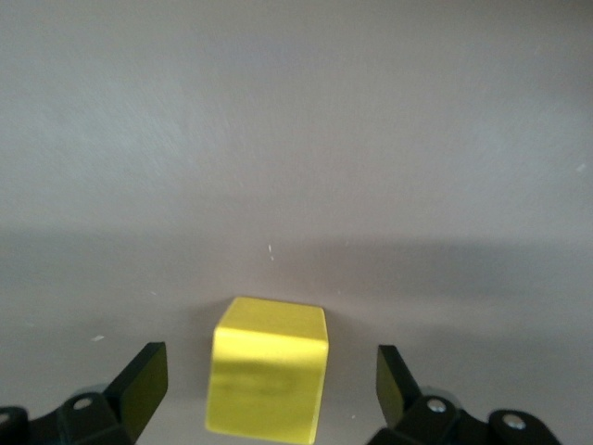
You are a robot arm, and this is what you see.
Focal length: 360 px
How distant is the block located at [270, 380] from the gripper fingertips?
Approximately 1.3 cm.
